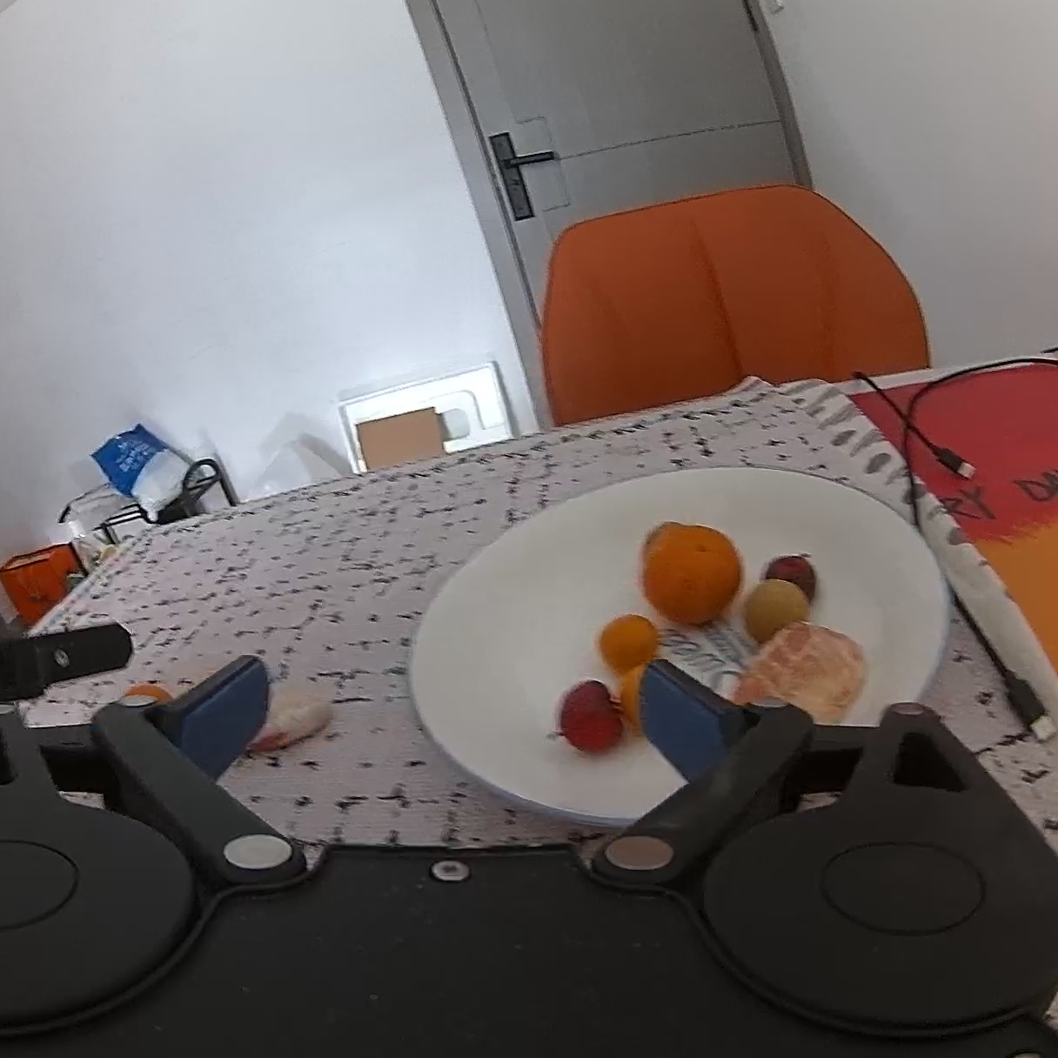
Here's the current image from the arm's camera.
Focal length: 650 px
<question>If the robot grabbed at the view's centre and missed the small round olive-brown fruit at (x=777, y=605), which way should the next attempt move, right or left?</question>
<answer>right</answer>
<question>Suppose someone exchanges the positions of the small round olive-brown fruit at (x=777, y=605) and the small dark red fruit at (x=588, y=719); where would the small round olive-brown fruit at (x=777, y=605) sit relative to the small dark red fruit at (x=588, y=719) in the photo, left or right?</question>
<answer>left</answer>
